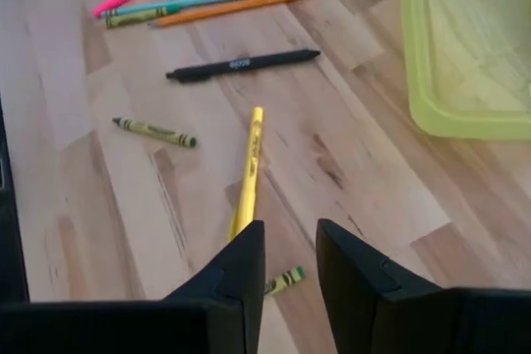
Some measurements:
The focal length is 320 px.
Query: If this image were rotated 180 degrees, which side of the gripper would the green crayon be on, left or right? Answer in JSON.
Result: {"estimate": "right"}
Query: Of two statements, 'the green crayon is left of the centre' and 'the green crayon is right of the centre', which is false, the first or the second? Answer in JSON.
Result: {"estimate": "the second"}
